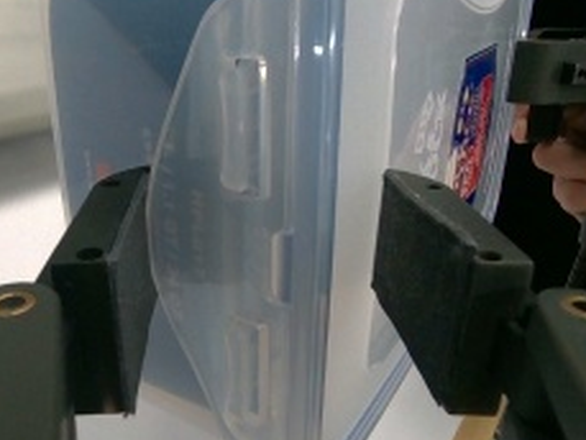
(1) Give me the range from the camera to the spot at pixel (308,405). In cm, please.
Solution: 12.2
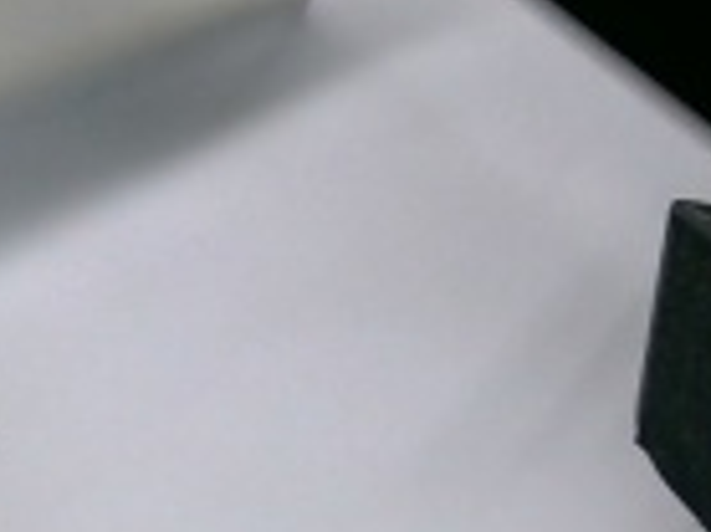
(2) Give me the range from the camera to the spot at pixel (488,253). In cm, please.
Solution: 39.0
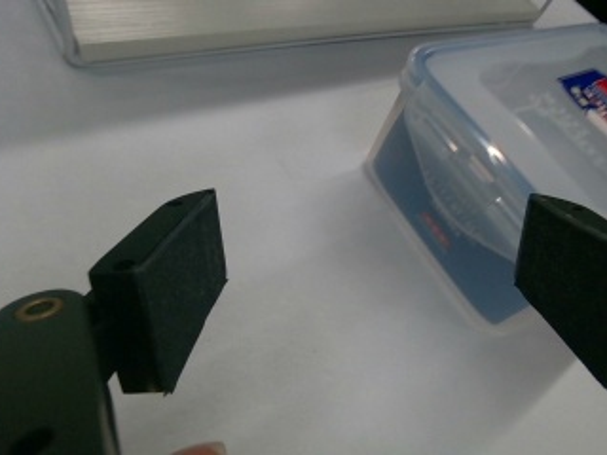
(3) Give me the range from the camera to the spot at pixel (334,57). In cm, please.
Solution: 26.9
